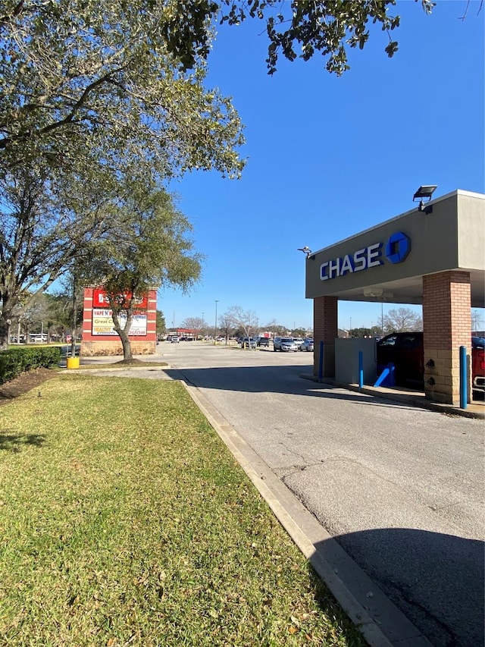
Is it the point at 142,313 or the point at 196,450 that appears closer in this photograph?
the point at 196,450

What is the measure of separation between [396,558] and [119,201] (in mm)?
11189

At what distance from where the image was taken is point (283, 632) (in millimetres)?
2086

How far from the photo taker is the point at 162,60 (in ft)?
16.5

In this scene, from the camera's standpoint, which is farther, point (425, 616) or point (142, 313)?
point (142, 313)

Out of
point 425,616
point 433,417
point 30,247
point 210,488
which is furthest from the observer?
point 30,247

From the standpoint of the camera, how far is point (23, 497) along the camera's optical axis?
3.66 meters

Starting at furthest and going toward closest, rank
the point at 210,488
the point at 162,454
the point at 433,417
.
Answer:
the point at 433,417 > the point at 162,454 > the point at 210,488

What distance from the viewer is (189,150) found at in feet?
18.6

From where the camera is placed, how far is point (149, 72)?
16.6 ft

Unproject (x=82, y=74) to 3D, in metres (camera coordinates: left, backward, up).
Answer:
(2.11, -4.84, 3.27)

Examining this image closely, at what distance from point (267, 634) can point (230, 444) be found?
373 cm

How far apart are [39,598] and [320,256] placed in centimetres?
1315

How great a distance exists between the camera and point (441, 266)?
849cm

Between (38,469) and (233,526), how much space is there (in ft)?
8.84

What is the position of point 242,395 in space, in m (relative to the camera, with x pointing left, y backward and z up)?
(0.01, -10.84, -2.12)

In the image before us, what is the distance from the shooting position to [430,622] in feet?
7.40

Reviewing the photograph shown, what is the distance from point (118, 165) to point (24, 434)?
4.76 meters

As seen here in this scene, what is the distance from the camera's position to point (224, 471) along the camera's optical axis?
4.46 m

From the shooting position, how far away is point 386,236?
10297 mm

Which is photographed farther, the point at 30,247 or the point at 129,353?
the point at 129,353

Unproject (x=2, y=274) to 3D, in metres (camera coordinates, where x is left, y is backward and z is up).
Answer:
(7.32, -11.23, 1.50)

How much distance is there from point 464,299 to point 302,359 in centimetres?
1927
